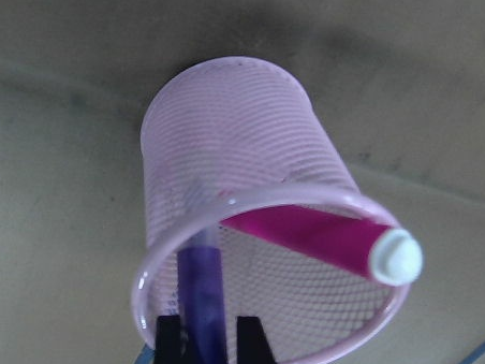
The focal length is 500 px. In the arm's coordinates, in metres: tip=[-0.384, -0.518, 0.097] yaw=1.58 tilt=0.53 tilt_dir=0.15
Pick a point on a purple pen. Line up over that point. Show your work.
Purple pen: at (204, 294)
Going straight down, the gripper lands at: (212, 340)
Offset right in the picture ≈ -0.003 m
Offset up in the picture ≈ 0.019 m
Picture right, in the arm's axes = (cos(yaw), sin(yaw)) = (cos(1.58), sin(1.58)) = (-0.009, 1.000)
Picture up, in the arm's axes = (-sin(yaw), cos(yaw)) = (-1.000, -0.009)
Move = offset right * picture right + offset up * picture up = -0.003 * (-0.009, 1.000) + 0.019 * (-1.000, -0.009) = (-0.019, -0.003) m
New position = tip + move = (-0.384, -0.518) + (-0.019, -0.003) = (-0.403, -0.521) m
Length of the move = sqrt((-0.019)^2 + (-0.003)^2) = 0.019 m
Lined up to begin with (within 0.02 m)? 0.019 < 0.02, so yes
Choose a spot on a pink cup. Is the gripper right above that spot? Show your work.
Pink cup: at (236, 128)
Going straight down, the gripper lands at: (212, 340)
Offset right in the picture ≈ 0.013 m
Offset up in the picture ≈ 0.051 m
Picture right, in the arm's axes = (cos(yaw), sin(yaw)) = (cos(1.58), sin(1.58)) = (-0.009, 1.000)
Picture up, in the arm's axes = (-sin(yaw), cos(yaw)) = (-1.000, -0.009)
Move = offset right * picture right + offset up * picture up = 0.013 * (-0.009, 1.000) + 0.051 * (-1.000, -0.009) = (-0.051, 0.013) m
New position = tip + move = (-0.384, -0.518) + (-0.051, 0.013) = (-0.435, -0.505) m
Length of the move = sqrt((-0.051)^2 + 0.013^2) = 0.053 m
Lined up (within 0.02 m)? 0.053 >= 0.02, so no
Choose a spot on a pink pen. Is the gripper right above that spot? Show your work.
Pink pen: at (311, 236)
Going straight down, the gripper lands at: (212, 340)
Offset right in the picture ≈ 0.032 m
Offset up in the picture ≈ 0.030 m
Picture right, in the arm's axes = (cos(yaw), sin(yaw)) = (cos(1.58), sin(1.58)) = (-0.009, 1.000)
Picture up, in the arm's axes = (-sin(yaw), cos(yaw)) = (-1.000, -0.009)
Move = offset right * picture right + offset up * picture up = 0.032 * (-0.009, 1.000) + 0.030 * (-1.000, -0.009) = (-0.030, 0.032) m
New position = tip + move = (-0.384, -0.518) + (-0.030, 0.032) = (-0.414, -0.486) m
Length of the move = sqrt((-0.030)^2 + 0.032^2) = 0.044 m
Lined up (within 0.02 m)? 0.044 >= 0.02, so no
